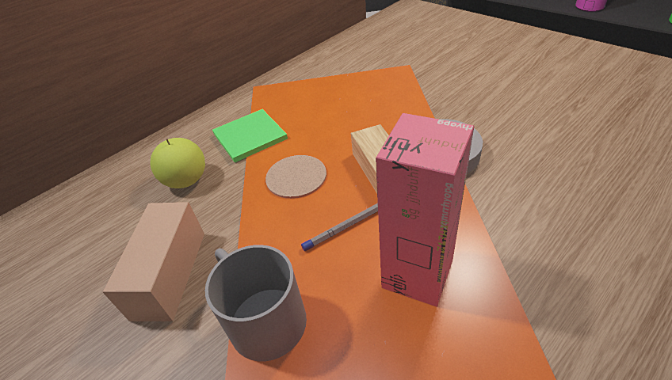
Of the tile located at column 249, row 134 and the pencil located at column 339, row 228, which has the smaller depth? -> the pencil
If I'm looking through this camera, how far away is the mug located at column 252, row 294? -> 47.1 cm
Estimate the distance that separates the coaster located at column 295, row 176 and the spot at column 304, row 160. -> 3.8 cm
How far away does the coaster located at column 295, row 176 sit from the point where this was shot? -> 60.8 cm
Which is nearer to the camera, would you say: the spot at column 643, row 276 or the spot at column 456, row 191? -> the spot at column 456, row 191
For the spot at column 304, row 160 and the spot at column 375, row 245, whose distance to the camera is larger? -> the spot at column 304, row 160
